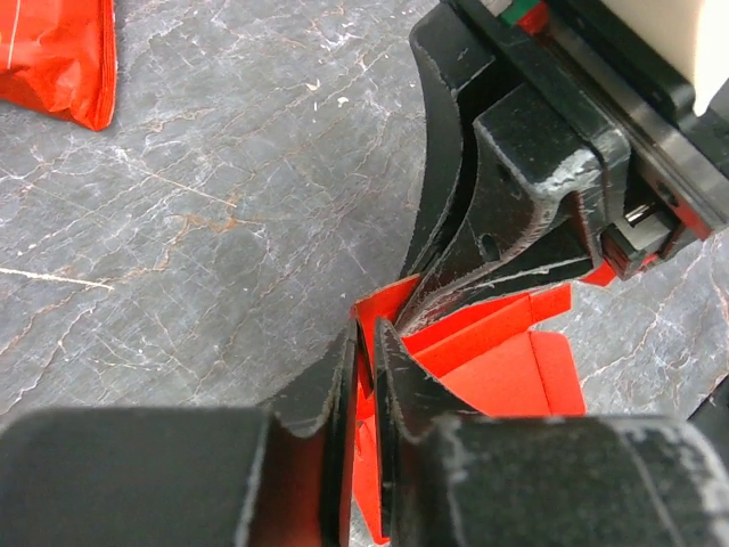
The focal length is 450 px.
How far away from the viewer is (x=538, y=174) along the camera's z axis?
0.253ft

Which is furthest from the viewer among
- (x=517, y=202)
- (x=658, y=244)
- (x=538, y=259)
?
(x=538, y=259)

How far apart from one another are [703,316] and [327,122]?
35.6 cm

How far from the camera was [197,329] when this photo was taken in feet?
0.872

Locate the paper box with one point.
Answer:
[501, 365]

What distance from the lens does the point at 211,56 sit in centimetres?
32.4

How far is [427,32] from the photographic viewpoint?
9.0 centimetres

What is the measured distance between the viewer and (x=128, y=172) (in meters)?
0.282

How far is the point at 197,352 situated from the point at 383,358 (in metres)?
0.184

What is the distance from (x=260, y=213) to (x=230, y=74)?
0.367 feet

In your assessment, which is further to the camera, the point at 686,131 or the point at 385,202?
the point at 385,202

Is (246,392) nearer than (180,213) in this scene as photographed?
Yes

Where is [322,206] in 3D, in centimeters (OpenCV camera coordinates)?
(-3.4, -4.7, 31.2)

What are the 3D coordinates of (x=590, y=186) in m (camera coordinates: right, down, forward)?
(0.039, -0.016, 0.079)

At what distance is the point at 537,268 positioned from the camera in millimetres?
147

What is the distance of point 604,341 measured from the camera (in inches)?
13.55

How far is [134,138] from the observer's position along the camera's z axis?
0.951 feet

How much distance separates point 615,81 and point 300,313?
23.3 centimetres
